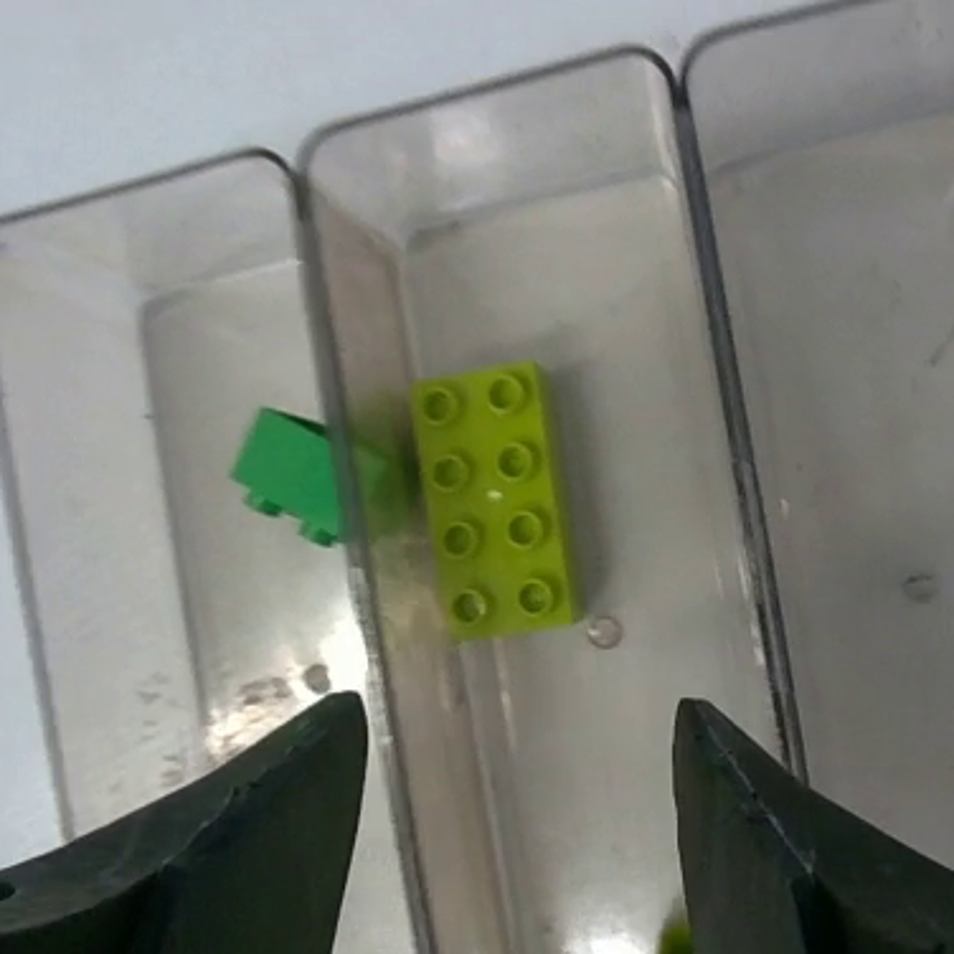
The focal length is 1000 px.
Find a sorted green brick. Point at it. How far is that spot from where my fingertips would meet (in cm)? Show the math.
Where the fingertips would meet: pixel (514, 722), depth ~ 14.9 cm
Sorted green brick: pixel (498, 526), depth ~ 23.8 cm
Forward = object depth - fingertip depth = 23.8 - 14.9 = 8.9 cm
Right of the fingertips ~ -0.7 cm
Down from the fingertips ~ -3.6 cm
Total distance = sqrt(forward**2 + right**2 + down**2) = sqrt(8.9**2 + (-0.7)**2 + (-3.6)**2) = 9.6 cm
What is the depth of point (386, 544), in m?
0.216
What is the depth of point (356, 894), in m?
0.270
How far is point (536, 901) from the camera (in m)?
0.262
